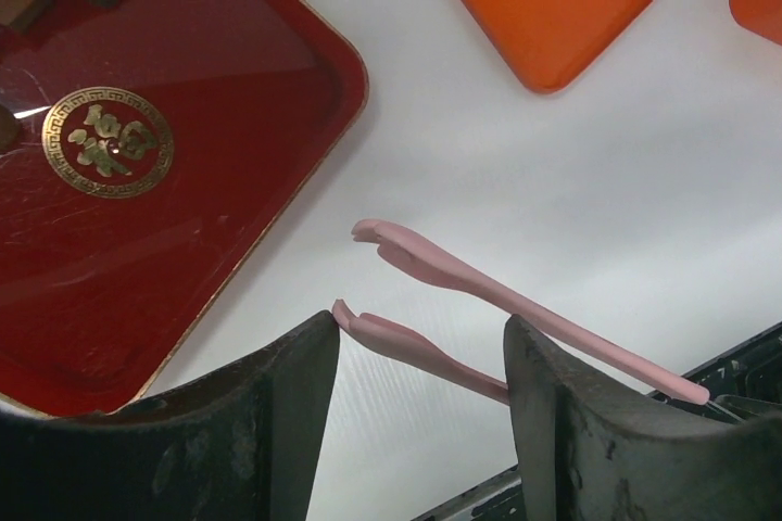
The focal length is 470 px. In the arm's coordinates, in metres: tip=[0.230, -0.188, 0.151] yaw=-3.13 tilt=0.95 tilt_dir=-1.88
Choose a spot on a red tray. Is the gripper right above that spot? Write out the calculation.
Red tray: pixel (137, 189)
Spot straight below the gripper: (332, 289)
Gap right in the image ≈ -0.101 m
Gap up in the image ≈ 0.054 m
Image right, in the arm's axes = (cos(yaw), sin(yaw)) = (cos(-3.13), sin(-3.13)) = (-1.000, -0.012)
Image up, in the arm's axes = (-sin(yaw), cos(yaw)) = (0.012, -1.000)
Move = gap right × image right + gap up × image up = -0.101 × (-1.000, -0.012) + 0.054 × (0.012, -1.000) = (0.102, -0.053) m
Goal = tip + move = (0.230, -0.188) + (0.102, -0.053) = (0.332, -0.241) m
Distance to move = √(0.102² + (-0.053)²) = 0.115 m
Lined up (within 0.02 m)? 0.115 ≥ 0.02, so no
